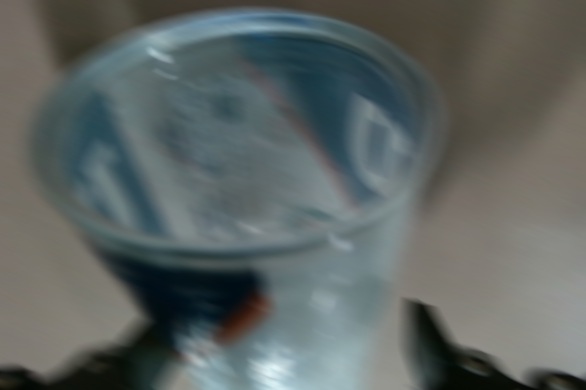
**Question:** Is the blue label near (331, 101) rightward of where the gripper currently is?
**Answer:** yes

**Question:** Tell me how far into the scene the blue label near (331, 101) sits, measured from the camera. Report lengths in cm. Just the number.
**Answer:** 13.2

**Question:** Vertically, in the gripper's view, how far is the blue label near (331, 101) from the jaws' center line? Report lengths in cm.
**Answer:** 9.2 up

